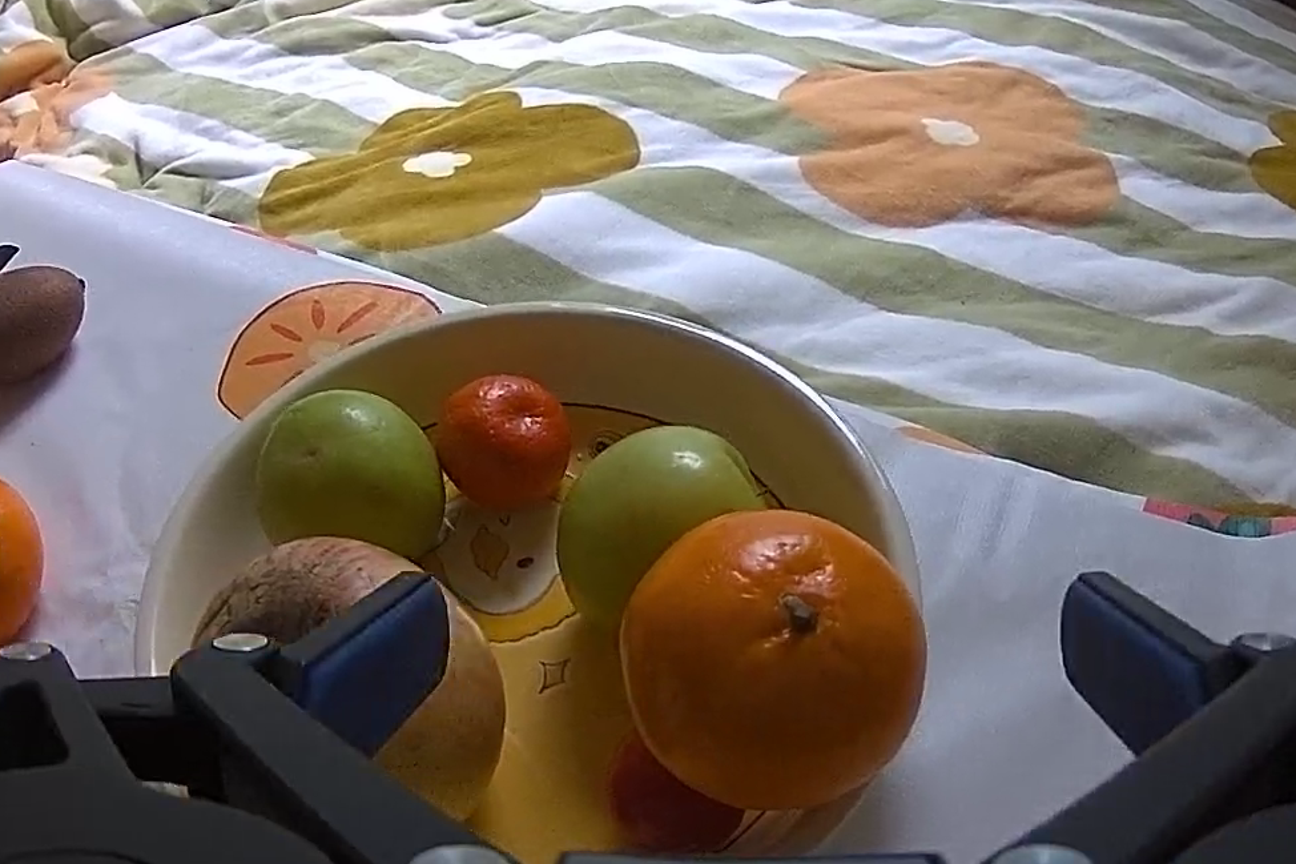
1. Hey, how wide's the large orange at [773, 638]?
5.7 cm
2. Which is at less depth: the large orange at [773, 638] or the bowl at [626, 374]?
The large orange
